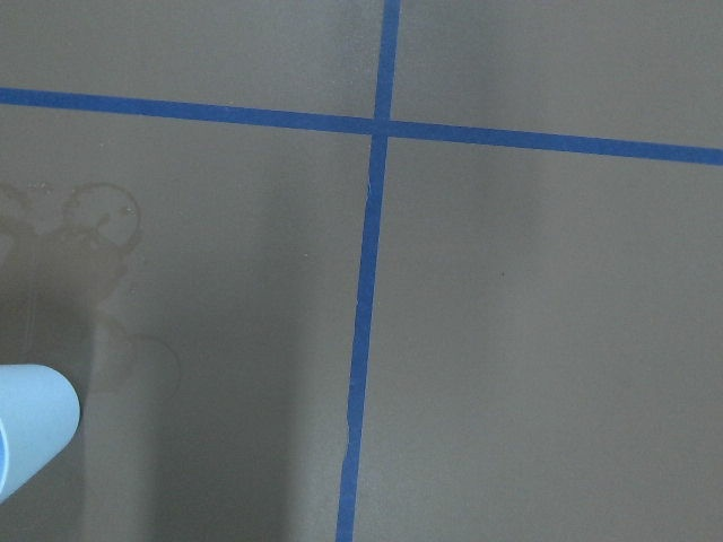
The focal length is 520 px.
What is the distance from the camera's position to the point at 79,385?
1.046 ft

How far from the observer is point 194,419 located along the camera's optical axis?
1.048 ft

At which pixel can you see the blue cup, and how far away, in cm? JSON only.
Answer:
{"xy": [28, 425], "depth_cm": 25.6}

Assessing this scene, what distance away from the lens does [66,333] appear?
12.55 inches

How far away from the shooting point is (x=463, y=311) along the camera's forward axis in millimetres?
322

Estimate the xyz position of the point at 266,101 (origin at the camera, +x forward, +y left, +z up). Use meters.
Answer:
(0.322, 0.059, 0.104)

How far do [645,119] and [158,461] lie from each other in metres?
0.369

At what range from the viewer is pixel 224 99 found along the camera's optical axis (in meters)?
0.321

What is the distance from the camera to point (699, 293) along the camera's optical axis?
32.5cm

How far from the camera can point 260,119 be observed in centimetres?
32.1

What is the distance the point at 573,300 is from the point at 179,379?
0.814 feet

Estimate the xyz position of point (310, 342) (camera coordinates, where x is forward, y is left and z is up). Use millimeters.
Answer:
(321, 32, -45)

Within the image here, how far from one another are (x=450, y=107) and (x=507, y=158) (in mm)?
48

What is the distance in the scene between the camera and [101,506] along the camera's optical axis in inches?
12.53
